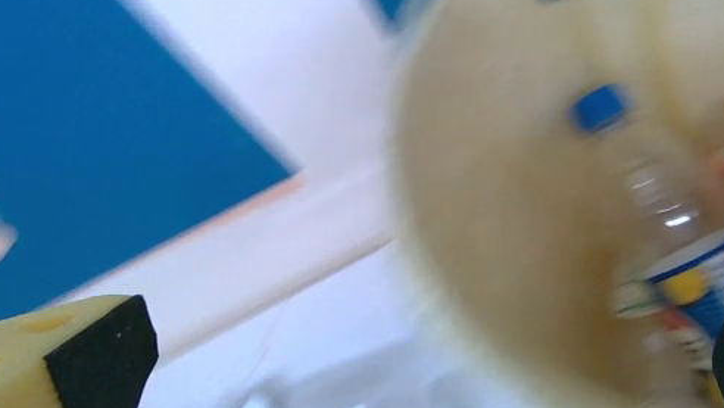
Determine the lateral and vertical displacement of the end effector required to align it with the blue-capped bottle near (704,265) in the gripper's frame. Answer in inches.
4.9in right, 4.1in down
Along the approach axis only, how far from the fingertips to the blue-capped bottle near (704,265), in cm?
13.5cm
